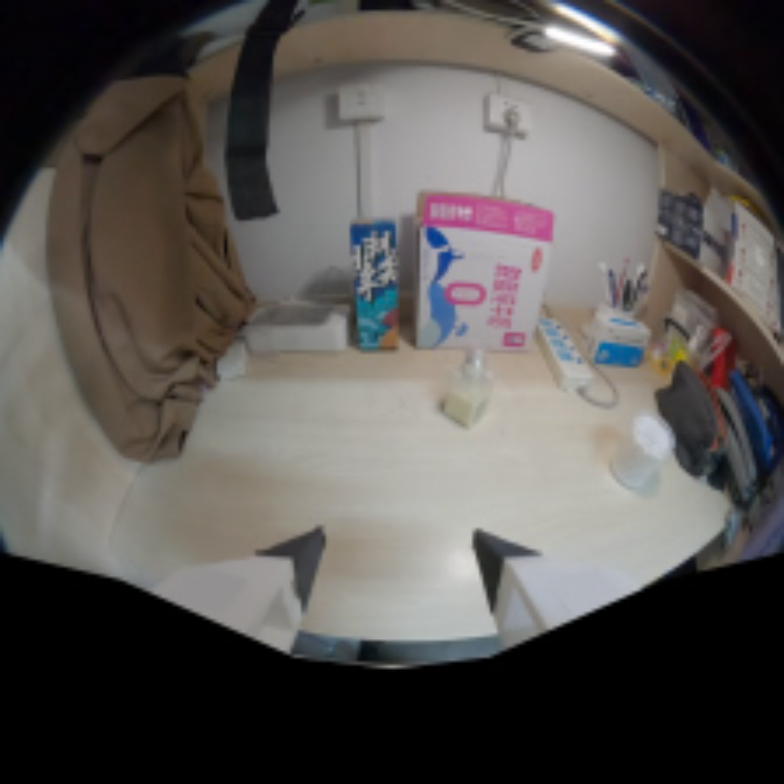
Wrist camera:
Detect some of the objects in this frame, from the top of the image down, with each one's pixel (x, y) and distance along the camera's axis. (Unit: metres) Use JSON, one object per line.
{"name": "blue carton", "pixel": [372, 243], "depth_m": 0.426}
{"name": "pink and white box", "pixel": [484, 264], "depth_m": 0.444}
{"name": "blue and white box", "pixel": [614, 337], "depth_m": 0.484}
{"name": "white power strip", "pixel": [554, 341], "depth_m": 0.528}
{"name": "clear glass bottle", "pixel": [467, 400], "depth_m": 0.387}
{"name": "white plastic container", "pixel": [649, 442], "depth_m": 0.280}

